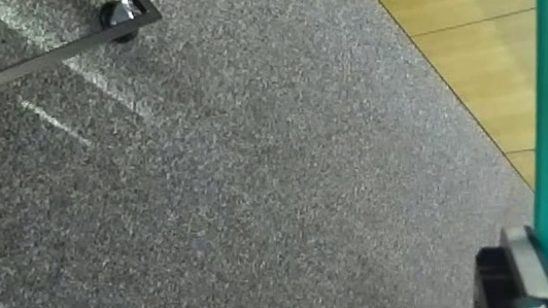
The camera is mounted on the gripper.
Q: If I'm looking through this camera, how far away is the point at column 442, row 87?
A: 3.31 metres
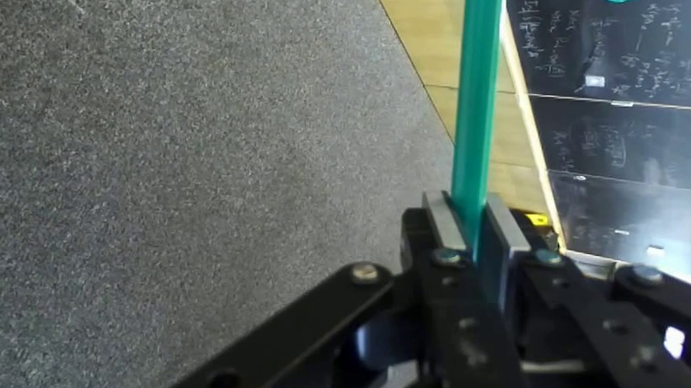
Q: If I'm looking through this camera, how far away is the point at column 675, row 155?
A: 3.76 metres
